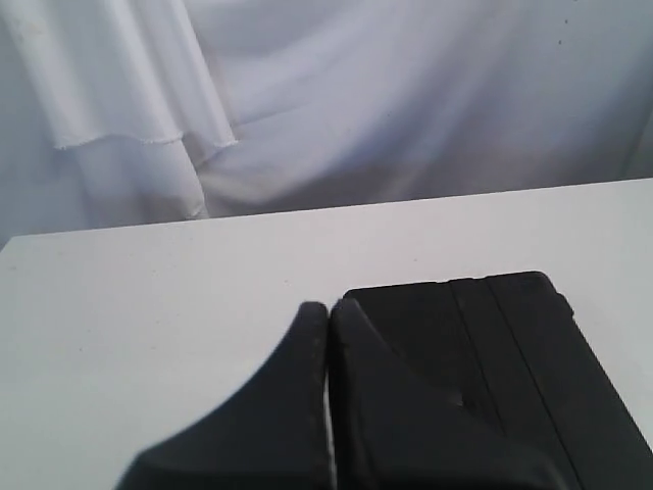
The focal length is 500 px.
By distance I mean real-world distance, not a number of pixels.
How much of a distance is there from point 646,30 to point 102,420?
0.928m

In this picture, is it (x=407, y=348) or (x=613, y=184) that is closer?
(x=407, y=348)

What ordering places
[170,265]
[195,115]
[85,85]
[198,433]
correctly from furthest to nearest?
[195,115]
[85,85]
[170,265]
[198,433]

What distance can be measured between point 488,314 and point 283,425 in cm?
45.0

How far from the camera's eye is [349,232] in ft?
2.287

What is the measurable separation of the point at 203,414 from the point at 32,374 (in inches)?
8.49

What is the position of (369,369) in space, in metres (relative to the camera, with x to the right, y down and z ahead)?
(0.008, 0.024, 0.084)

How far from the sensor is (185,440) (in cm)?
6.0

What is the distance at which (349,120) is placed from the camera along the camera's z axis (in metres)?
0.882

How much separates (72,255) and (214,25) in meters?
0.414

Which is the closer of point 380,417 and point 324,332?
point 380,417

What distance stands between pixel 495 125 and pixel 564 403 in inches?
23.43

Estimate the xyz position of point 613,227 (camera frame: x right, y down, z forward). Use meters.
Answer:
(0.367, 0.006, 0.644)

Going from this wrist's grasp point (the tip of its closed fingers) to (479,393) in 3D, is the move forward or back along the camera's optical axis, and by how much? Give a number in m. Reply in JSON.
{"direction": "forward", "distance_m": 0.295}

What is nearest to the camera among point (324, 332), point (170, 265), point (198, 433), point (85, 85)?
point (198, 433)

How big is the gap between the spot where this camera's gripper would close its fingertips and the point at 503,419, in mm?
332

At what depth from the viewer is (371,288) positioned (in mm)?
524

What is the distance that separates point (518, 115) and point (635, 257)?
0.366 metres

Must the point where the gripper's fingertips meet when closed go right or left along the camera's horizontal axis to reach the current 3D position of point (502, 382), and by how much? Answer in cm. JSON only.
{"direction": "right", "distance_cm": 14.7}

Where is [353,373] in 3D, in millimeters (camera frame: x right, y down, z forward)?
(5, 25, 83)

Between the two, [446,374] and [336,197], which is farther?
[336,197]

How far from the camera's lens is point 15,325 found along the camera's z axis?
625mm

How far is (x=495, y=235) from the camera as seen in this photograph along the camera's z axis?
65.7 centimetres

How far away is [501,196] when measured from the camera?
72.4cm

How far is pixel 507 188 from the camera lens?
3.203 ft

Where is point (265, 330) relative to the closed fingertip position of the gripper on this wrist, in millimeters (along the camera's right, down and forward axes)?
(-69, 91, 452)

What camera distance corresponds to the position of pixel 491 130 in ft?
2.949
